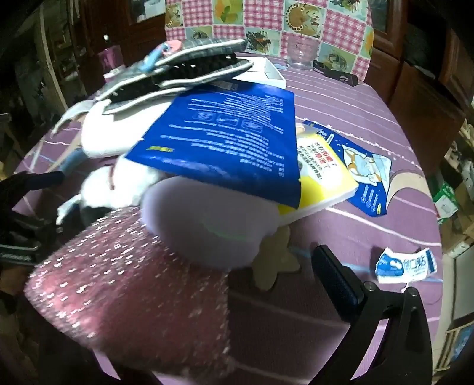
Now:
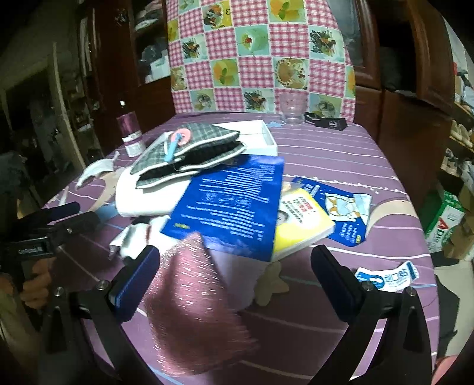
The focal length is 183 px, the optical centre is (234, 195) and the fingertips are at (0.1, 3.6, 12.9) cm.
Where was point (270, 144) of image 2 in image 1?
[277, 78]
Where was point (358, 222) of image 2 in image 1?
[380, 188]
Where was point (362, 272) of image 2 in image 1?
[384, 253]
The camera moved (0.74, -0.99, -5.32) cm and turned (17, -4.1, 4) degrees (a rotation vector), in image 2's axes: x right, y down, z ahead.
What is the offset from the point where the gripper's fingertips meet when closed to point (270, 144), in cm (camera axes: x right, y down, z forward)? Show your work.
Same point in image 1: (277, 78)
Lens distortion: too large to triangulate
Depth by eye ≈ 32.6 cm
Right of the camera ≈ 6.7 cm
Down from the camera ≈ -9.6 cm
From the fingertips = (right, down, depth) - fingertips = (6.7, -9.6, 32.6) - (0.1, 3.6, 12.9) = (6.6, -13.2, 19.7) cm
Would the fingertips close on that exact spot? no
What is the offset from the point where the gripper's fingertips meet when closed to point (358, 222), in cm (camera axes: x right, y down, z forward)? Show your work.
Same point in image 1: (380, 188)
Lens distortion: too large to triangulate
Depth by eye ≈ 17.9 cm
Right of the camera ≈ 14.8 cm
Down from the camera ≈ 3.2 cm
From the fingertips = (right, down, depth) - fingertips = (14.8, 3.2, 17.9) - (0.1, 3.6, 12.9) = (14.7, -0.4, 5.0) cm
Would the fingertips close on that exact spot? no
